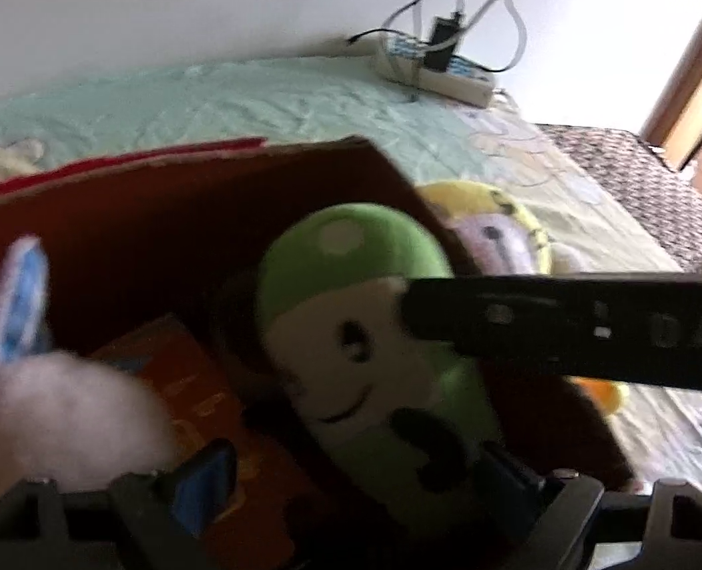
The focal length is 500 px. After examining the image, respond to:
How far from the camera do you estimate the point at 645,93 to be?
3.558 feet

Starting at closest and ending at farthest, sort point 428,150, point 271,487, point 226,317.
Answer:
1. point 271,487
2. point 226,317
3. point 428,150

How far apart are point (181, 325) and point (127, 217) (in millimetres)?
64

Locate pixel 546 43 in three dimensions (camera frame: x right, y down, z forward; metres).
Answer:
(0.362, -0.463, 0.805)

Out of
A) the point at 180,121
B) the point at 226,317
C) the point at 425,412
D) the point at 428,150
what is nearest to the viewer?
the point at 425,412

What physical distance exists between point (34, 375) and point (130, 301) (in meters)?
0.104

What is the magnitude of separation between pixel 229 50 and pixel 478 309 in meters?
0.547

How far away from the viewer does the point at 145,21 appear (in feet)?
1.517

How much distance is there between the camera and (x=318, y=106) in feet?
1.673

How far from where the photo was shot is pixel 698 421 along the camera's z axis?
0.328m

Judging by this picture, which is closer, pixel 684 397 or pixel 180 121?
pixel 684 397

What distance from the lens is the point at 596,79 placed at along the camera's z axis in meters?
0.957

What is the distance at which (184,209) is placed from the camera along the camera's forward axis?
0.659 feet

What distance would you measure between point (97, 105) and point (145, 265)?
0.329 metres

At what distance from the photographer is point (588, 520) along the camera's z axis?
0.250 feet

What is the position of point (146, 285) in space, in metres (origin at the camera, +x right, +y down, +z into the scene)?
(-0.094, -0.001, 0.216)

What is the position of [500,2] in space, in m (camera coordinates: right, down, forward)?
(0.237, -0.465, 0.686)

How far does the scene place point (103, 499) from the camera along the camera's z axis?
0.084 meters

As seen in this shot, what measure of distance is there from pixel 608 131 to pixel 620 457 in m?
1.215

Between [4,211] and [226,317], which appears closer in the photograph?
[4,211]

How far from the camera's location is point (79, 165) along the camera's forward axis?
167 millimetres

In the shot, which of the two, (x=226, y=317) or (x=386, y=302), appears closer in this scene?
(x=386, y=302)

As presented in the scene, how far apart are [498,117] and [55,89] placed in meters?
0.543
